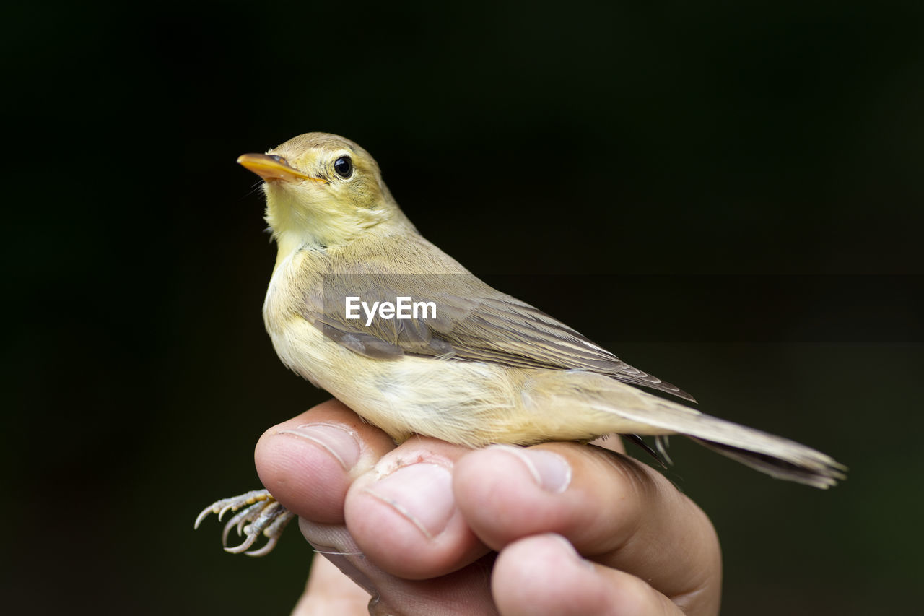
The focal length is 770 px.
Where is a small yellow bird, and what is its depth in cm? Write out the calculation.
Location: (441, 336)
Edge pixels: (237, 160), (834, 484)
Apparent span = √((834 − 237)² + (484 − 160)²) = 679 px
Real span ≈ 12.8 cm
Depth = focal length × real span / apparent span = 770 × 12.8 / 679 = 14.5 cm
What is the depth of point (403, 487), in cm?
12.7
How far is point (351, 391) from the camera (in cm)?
14.2
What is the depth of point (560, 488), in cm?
12.0
